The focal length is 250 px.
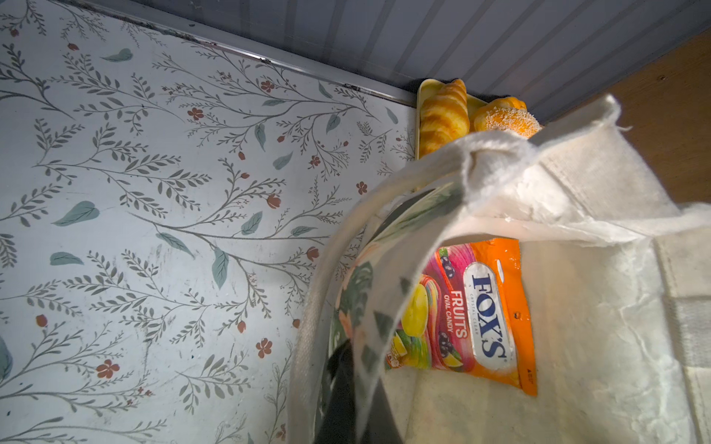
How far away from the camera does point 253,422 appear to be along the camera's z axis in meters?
0.244

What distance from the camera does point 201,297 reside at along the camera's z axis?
250 mm

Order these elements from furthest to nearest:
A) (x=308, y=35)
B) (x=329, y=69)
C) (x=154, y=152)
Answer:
(x=329, y=69) → (x=308, y=35) → (x=154, y=152)

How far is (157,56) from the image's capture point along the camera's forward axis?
0.285 metres

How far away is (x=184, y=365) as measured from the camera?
9.23 inches

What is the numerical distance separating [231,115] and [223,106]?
0.045 ft

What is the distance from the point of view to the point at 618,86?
41.3 centimetres

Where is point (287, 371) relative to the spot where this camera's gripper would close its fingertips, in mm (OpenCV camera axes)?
(-71, 97, 169)

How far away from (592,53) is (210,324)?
60.7 centimetres

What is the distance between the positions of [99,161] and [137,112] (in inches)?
2.38

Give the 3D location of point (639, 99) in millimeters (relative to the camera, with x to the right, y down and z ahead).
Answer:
(438, -177, 383)

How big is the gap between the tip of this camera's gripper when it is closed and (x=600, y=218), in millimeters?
144

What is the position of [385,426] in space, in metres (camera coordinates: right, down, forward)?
(0.007, 0.046, 0.060)

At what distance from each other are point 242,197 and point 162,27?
0.747 feet

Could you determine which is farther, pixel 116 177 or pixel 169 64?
pixel 169 64

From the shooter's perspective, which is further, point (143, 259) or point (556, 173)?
point (143, 259)

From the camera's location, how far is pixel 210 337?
24.6 cm

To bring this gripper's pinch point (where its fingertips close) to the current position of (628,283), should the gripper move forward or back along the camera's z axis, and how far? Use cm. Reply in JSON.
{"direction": "forward", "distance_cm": 6.8}

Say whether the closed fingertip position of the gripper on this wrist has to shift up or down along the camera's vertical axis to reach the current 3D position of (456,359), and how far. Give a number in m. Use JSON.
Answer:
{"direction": "down", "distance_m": 0.058}

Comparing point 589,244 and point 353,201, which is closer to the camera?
point 589,244

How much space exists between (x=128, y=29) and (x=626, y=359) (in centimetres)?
53.9

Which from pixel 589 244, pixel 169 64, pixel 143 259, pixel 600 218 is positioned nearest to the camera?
pixel 600 218

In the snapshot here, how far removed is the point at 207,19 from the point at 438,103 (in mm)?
332

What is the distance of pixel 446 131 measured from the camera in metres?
0.363

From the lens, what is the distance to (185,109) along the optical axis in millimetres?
283

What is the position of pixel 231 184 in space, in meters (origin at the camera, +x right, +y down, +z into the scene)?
(-0.141, -0.040, 0.283)

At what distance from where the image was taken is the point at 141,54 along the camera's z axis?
0.279m
